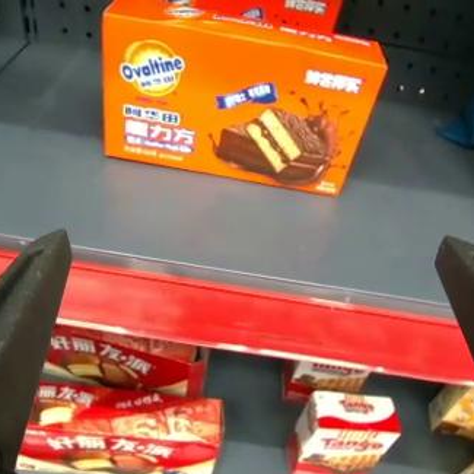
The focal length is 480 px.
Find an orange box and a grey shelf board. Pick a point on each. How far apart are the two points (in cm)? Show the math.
Orange box: at (241, 95), depth ≈ 33.8 cm
Grey shelf board: at (183, 223), depth ≈ 33.0 cm
Gap in the image plane ≈ 10.0 cm
Depth gap = 33.8 - 33.0 = 0.8 cm
Total distance = √(gap in the image plane² + depth gap²) = √(10.0² + 0.8²) = 10.0 cm
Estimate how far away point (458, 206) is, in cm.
39.4
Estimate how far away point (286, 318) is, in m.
0.299
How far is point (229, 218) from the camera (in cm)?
34.3
